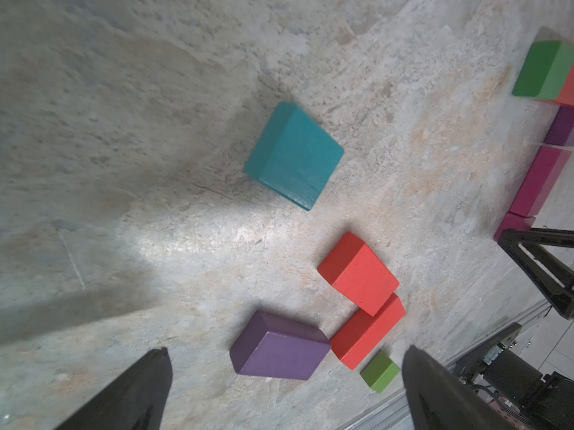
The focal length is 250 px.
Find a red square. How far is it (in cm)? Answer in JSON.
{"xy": [354, 271], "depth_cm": 14.2}
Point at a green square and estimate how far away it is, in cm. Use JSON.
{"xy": [552, 55], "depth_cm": 15.5}
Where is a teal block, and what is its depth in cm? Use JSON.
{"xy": [296, 155], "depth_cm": 9.4}
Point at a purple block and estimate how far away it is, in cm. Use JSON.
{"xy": [281, 347], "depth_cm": 13.7}
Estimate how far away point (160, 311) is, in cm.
11.0
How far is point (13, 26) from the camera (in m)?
0.061
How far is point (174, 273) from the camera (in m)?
0.106
